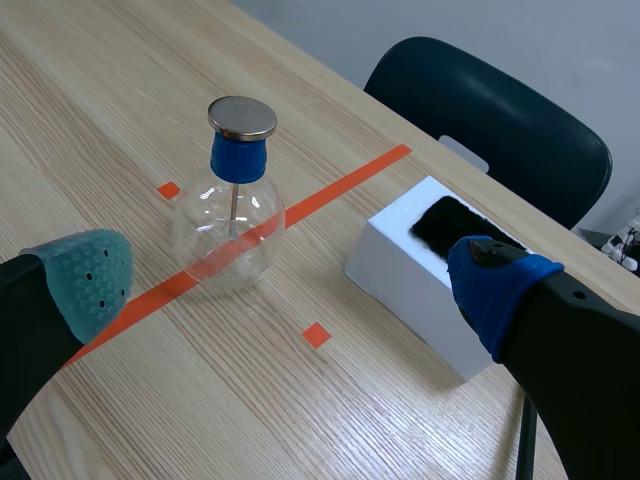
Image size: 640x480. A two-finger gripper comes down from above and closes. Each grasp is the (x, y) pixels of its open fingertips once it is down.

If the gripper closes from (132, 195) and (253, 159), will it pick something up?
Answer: No

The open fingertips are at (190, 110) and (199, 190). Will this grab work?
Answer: No

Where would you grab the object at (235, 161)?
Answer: [[188, 155], [284, 168]]

